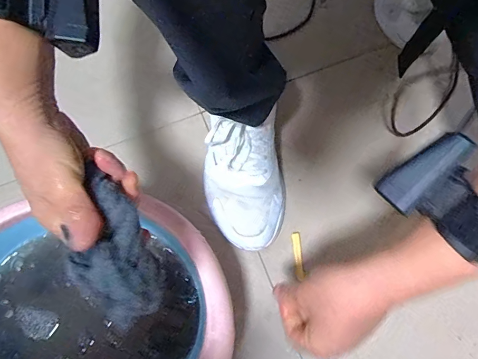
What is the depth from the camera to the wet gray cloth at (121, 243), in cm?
29.0
